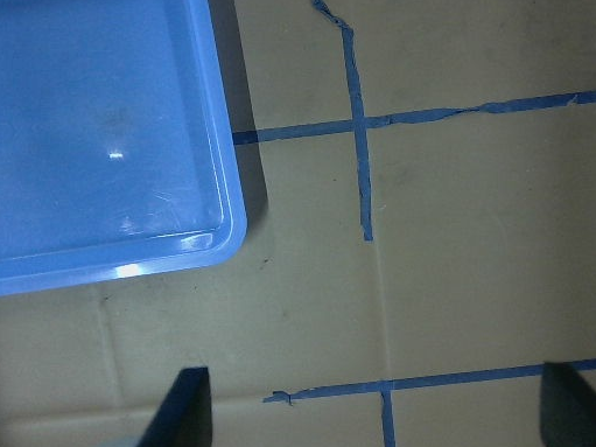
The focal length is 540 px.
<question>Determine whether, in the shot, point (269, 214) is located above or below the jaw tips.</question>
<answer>Point (269, 214) appears above the jaw tips in the shot.</answer>
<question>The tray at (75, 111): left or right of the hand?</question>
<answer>Should be left.</answer>
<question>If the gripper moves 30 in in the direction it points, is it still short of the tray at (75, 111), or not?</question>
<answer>No.</answer>
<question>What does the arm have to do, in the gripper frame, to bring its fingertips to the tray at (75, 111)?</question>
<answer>Shift 9.0 in to the left, 3.3 in up and 12.0 in forward.</answer>
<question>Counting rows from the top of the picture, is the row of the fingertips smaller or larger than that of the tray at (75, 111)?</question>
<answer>The row number is larger for the fingertips.</answer>
